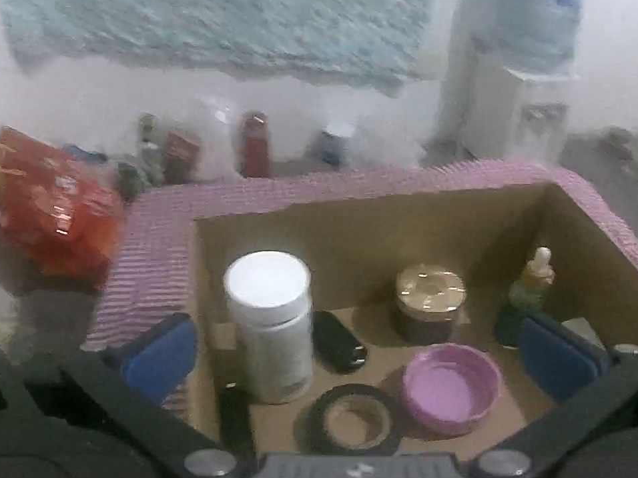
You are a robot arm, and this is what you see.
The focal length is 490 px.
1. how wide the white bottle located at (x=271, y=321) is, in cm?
4.9 cm
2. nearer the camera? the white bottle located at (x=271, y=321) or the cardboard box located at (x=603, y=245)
the white bottle
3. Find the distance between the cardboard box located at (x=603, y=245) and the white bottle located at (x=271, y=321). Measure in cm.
25.5 cm
